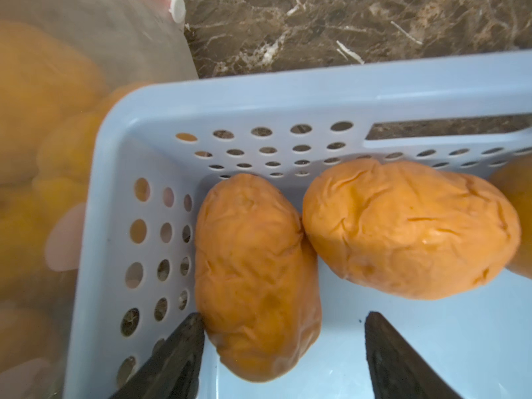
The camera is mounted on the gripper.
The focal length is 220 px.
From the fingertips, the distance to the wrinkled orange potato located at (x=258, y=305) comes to 1.8 cm.
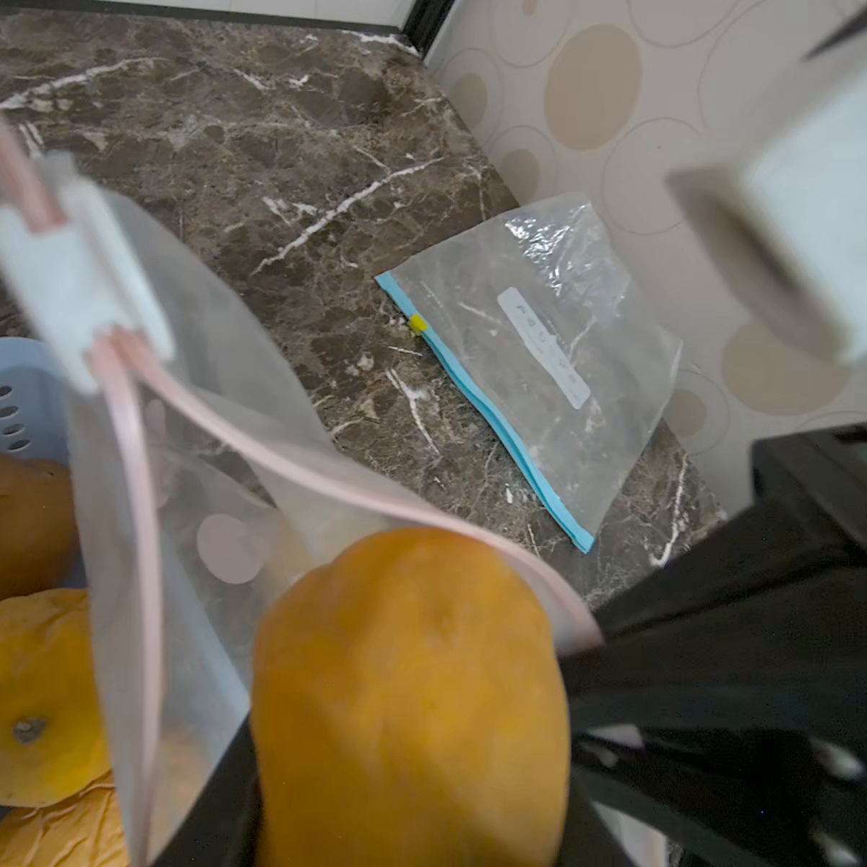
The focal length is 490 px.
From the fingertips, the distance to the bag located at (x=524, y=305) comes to 43.5 cm.
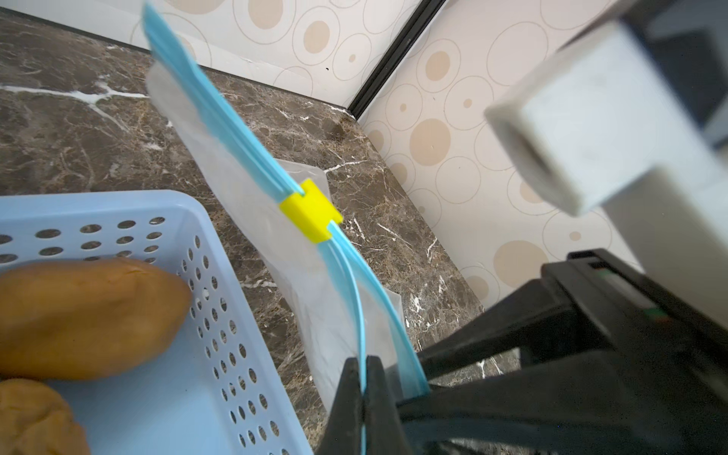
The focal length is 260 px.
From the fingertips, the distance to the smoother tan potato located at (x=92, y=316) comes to 14.0 cm.
